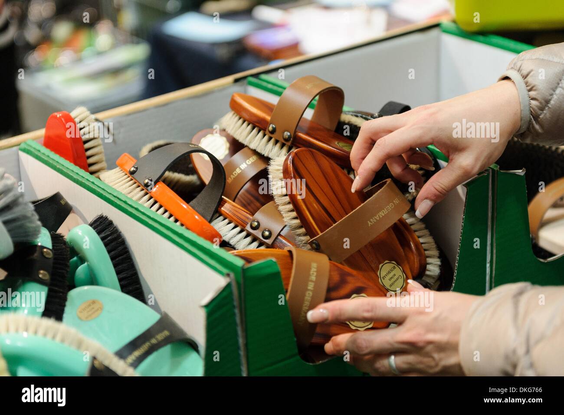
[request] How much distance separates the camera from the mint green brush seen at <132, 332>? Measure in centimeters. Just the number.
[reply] 73.0
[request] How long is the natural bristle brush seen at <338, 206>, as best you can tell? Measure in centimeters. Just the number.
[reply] 18.3
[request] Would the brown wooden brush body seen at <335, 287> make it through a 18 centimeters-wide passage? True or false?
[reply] True
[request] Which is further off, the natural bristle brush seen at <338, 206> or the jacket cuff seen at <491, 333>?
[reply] natural bristle brush
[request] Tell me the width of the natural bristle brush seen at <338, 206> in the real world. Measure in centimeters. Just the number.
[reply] 8.7
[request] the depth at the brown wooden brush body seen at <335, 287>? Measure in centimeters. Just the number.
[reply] 75.7
